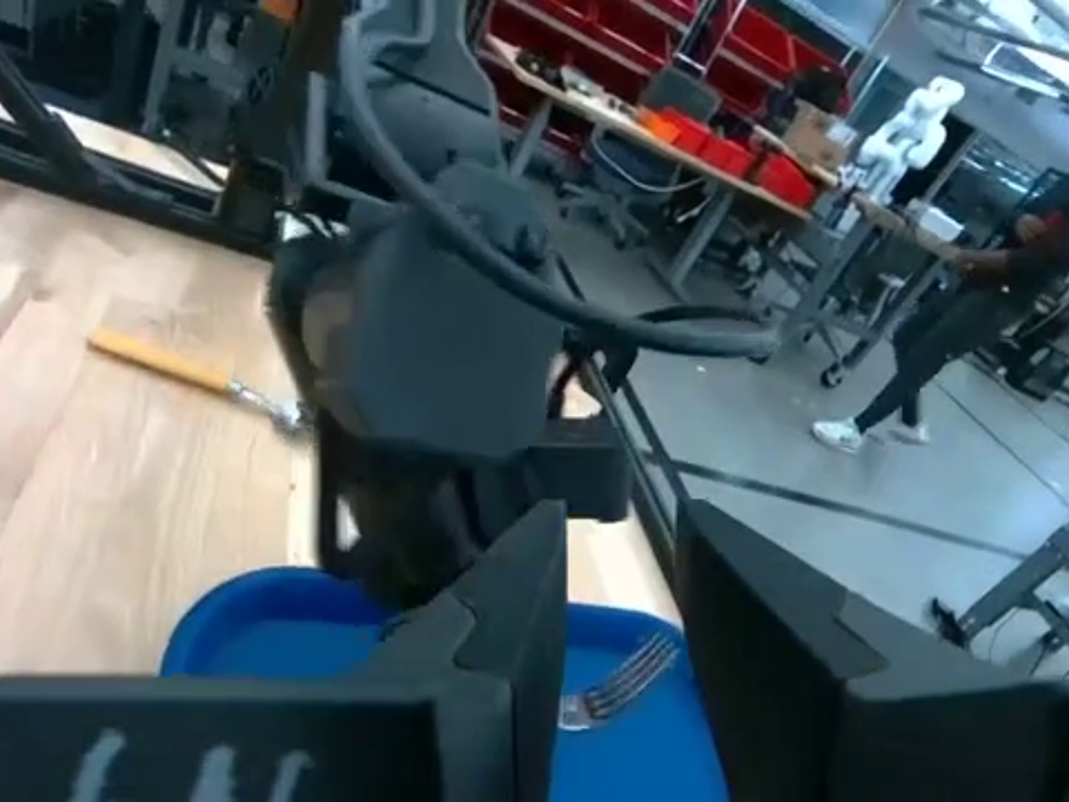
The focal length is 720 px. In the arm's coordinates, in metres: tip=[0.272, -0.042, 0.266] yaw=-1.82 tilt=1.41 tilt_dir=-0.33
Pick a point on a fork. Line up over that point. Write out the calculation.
Fork: pixel (577, 709)
Spot straight below the gripper: below the picture
Error right in the picture ≈ 0.140 m
Error up in the picture ≈ 0.196 m
Picture right, in the arm's axes = (cos(yaw), sin(yaw)) = (cos(-1.82), sin(-1.82)) = (-0.247, -0.969)
Picture up, in the arm's axes = (-sin(yaw), cos(yaw)) = (0.969, -0.247)
Move = error right × picture right + error up × picture up = 0.140 × (-0.247, -0.969) + 0.196 × (0.969, -0.247) = (0.155, -0.184) m
Target = tip + move = (0.272, -0.042) + (0.155, -0.184) = (0.427, -0.226) m
Length of the move = √(0.155² + (-0.184)²) = 0.241 m
Already lined up (within 0.02 m)? 0.241 ≥ 0.02, so no
